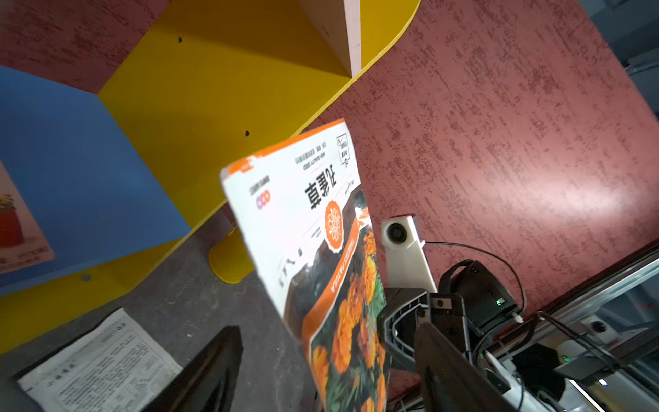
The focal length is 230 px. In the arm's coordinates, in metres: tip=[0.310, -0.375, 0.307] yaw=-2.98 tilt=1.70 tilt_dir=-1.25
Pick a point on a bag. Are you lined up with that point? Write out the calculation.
Bag: pixel (321, 231)
Going straight down, the gripper lands at: (327, 335)
Error right in the picture ≈ -0.030 m
Error up in the picture ≈ 0.016 m
Picture right, in the arm's axes = (cos(yaw), sin(yaw)) = (cos(-2.98), sin(-2.98)) = (-0.987, -0.161)
Picture up, in the arm's axes = (-sin(yaw), cos(yaw)) = (0.161, -0.987)
Move = error right · picture right + error up · picture up = -0.030 · (-0.987, -0.161) + 0.016 · (0.161, -0.987) = (0.032, -0.011) m
New position = tip + move = (0.310, -0.375) + (0.032, -0.011) = (0.342, -0.386) m
Distance to move = √(0.032² + (-0.011)²) = 0.034 m
Lined up (within 0.02 m)? 0.034 ≥ 0.02, so no
